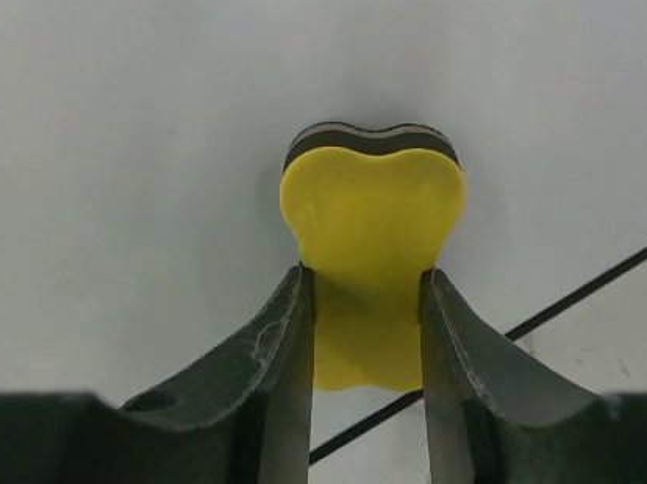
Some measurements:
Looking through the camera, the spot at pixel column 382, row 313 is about 147 mm away.
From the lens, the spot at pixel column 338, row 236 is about 136 mm away.
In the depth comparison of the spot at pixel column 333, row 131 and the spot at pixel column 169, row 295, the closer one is the spot at pixel column 333, row 131.
